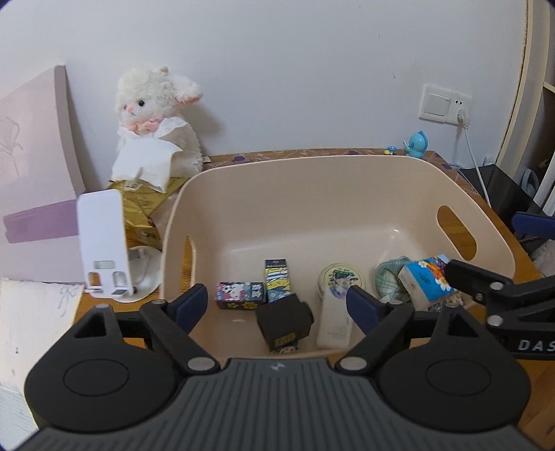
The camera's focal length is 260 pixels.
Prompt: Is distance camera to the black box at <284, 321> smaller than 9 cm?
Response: no

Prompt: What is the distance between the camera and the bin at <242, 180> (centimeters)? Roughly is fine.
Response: 28 cm

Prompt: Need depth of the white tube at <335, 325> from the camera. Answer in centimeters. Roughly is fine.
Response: 24 cm

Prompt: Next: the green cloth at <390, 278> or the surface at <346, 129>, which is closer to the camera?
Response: the green cloth at <390, 278>

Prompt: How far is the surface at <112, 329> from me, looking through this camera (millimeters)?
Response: 69 mm

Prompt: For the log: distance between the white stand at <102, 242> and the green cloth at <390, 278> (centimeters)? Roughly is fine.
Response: 31 cm

